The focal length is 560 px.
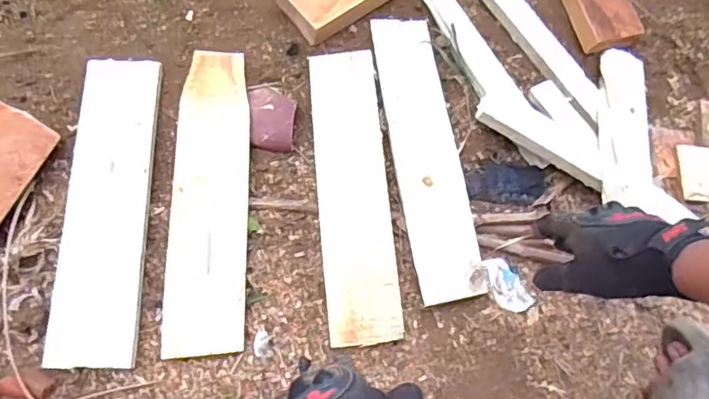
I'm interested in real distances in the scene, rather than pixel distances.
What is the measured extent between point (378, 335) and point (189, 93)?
39.2 centimetres

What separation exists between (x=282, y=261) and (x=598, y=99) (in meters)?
0.532

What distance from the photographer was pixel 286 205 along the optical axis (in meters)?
0.722

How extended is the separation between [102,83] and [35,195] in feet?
0.539

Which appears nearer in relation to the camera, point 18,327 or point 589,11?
point 18,327

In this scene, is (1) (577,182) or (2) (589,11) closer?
(1) (577,182)

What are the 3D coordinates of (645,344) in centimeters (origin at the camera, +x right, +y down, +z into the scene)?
(37.0, 18.5, 71.1)

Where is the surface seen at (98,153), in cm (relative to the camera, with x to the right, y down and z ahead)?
(-31.5, -5.7, 68.8)

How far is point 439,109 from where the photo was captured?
76.4cm

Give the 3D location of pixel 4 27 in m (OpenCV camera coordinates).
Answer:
(-0.475, -0.234, 0.760)

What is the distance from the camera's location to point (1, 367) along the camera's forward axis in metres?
0.608

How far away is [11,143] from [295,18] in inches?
15.81

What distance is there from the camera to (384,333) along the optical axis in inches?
25.51

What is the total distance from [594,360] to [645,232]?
0.278 meters

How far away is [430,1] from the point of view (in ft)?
2.781

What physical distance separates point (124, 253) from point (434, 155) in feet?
1.323

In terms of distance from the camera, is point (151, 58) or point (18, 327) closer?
point (18, 327)

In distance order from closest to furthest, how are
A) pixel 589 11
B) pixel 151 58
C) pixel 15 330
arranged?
pixel 15 330 < pixel 151 58 < pixel 589 11

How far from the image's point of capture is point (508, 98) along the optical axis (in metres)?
0.813

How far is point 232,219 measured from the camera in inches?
26.58

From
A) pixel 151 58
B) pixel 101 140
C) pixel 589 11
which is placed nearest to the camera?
pixel 101 140

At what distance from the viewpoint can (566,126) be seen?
819mm

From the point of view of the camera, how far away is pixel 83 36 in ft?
2.533
